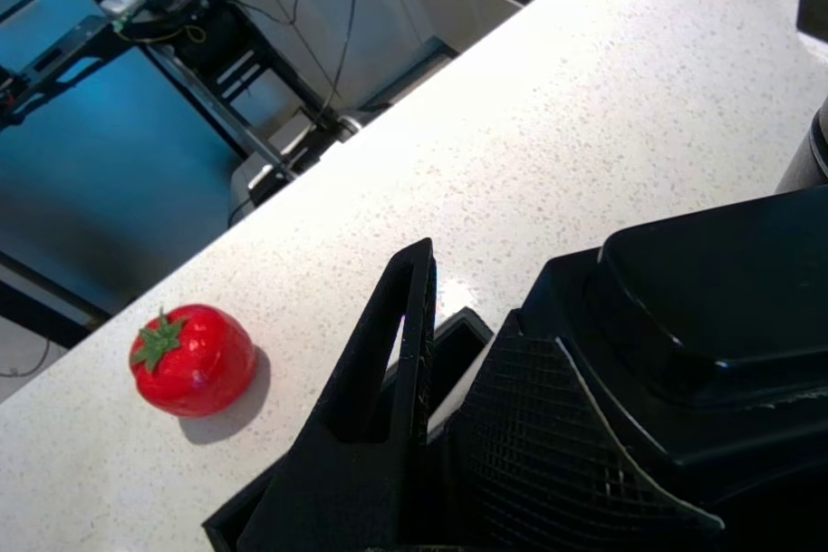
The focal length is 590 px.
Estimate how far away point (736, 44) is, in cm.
44.9
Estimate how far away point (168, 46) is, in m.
1.061
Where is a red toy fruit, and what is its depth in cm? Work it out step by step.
Pixel: (191, 372)
Opposite edges: (150, 319), (233, 403)
Apparent size = √((233 − 150)² + (403 − 319)²) = 118 px
Physical size ≈ 8.1 cm
Depth = focal length × physical size / apparent size = 590 × 8.1 / 118 = 40.5 cm
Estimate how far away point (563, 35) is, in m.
0.512
